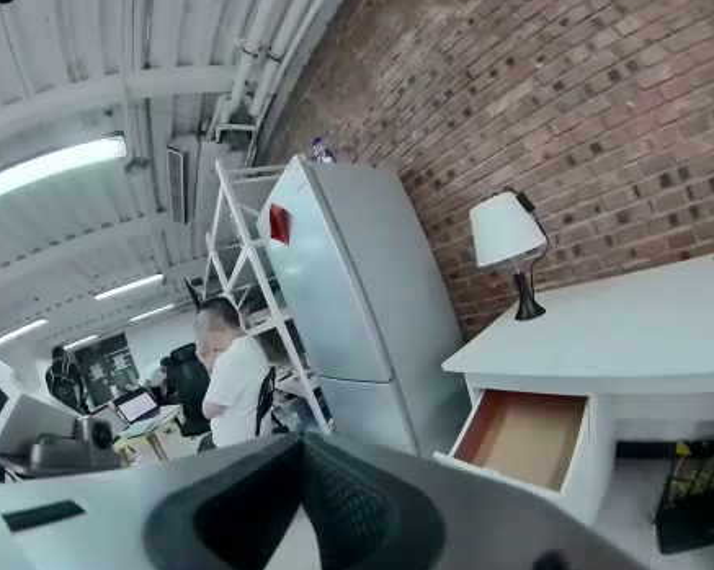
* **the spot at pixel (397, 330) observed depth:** 0.91 m
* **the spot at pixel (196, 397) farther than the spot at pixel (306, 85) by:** 0.39 m
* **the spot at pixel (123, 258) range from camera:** 2.83 m
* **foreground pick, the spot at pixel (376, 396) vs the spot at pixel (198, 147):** The spot at pixel (376, 396)
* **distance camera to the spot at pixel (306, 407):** 1.54 m
